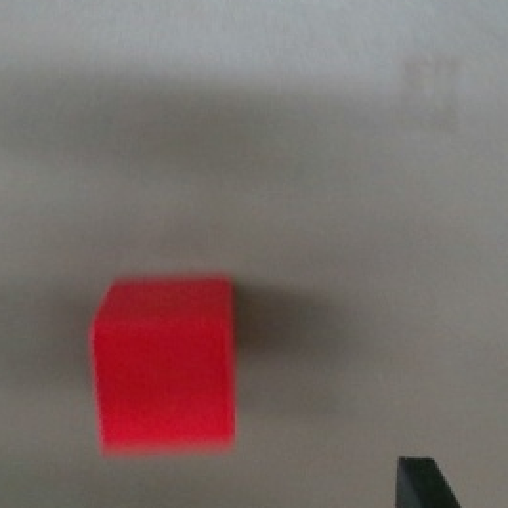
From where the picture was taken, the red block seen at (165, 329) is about 24.6 cm away.
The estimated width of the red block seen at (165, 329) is 4.7 cm.
